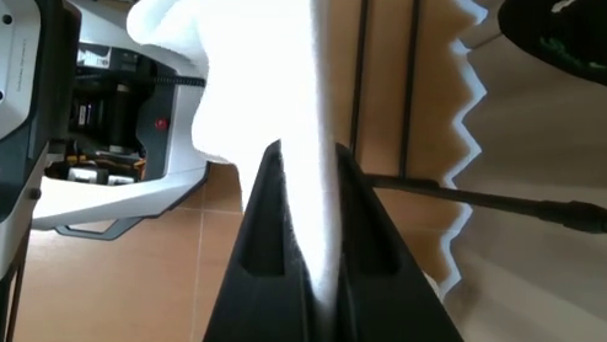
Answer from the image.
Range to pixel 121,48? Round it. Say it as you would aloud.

Eighty-nine centimetres.

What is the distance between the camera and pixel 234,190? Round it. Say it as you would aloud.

One hundred twenty-one centimetres.

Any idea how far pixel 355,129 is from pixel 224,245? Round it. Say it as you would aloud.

Fifty-four centimetres.

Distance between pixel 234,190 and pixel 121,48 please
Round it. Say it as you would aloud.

Fifty-two centimetres.

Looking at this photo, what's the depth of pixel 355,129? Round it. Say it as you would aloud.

One hundred twenty-five centimetres.

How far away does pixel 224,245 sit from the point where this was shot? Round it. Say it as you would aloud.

One hundred twenty-two centimetres.

